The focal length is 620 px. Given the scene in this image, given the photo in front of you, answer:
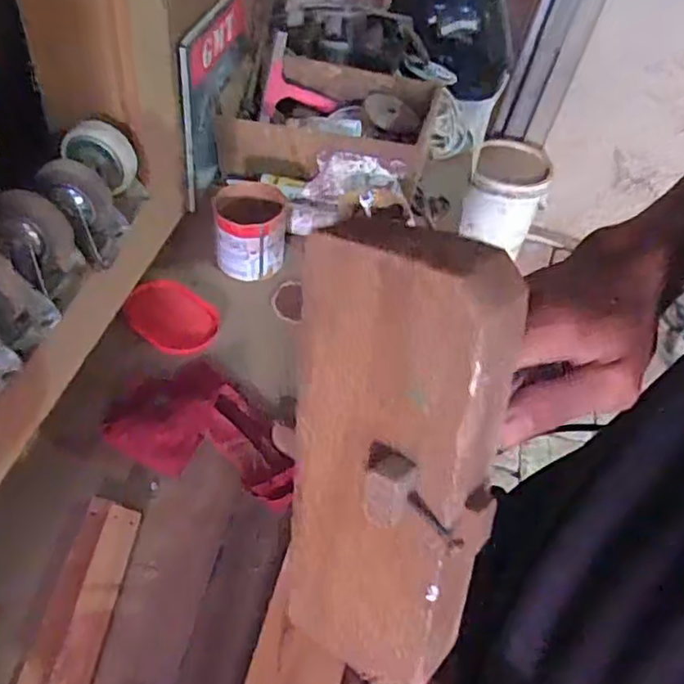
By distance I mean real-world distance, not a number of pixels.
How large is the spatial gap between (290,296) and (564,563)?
0.66 m

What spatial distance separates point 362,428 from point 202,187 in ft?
2.89

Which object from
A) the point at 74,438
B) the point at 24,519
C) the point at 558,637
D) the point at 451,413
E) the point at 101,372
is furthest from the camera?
the point at 101,372

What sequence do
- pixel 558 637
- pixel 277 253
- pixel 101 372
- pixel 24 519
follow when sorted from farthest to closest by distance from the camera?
pixel 277 253 → pixel 101 372 → pixel 24 519 → pixel 558 637

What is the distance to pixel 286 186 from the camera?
103.7cm

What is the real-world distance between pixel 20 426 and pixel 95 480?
6.15 inches

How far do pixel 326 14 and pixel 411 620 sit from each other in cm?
125.2

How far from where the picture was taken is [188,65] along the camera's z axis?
0.87 meters

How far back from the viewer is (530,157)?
7.188 ft

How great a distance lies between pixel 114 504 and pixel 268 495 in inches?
6.74

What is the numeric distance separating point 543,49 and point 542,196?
44.4 cm

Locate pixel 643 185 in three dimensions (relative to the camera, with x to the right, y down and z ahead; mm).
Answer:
(1067, -558, 2343)

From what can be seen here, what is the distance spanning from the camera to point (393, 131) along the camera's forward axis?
1051mm

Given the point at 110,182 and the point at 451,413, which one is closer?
the point at 451,413

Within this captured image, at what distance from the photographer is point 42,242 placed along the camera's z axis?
522 millimetres

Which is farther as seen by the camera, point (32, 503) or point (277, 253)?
point (277, 253)

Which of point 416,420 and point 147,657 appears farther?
point 147,657

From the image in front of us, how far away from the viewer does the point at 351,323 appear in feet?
0.70

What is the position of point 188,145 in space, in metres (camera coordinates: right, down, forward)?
(-0.241, -0.306, 0.959)

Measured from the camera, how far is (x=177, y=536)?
2.147 ft

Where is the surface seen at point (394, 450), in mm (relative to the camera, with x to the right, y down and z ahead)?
(18, 38, 219)

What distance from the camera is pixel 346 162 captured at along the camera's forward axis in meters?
1.01

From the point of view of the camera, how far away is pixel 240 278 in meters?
0.94
